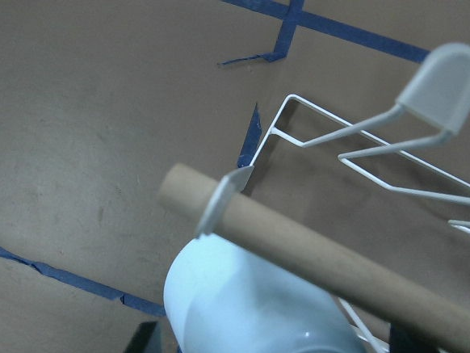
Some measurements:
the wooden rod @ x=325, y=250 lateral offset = right by 0.01 metres
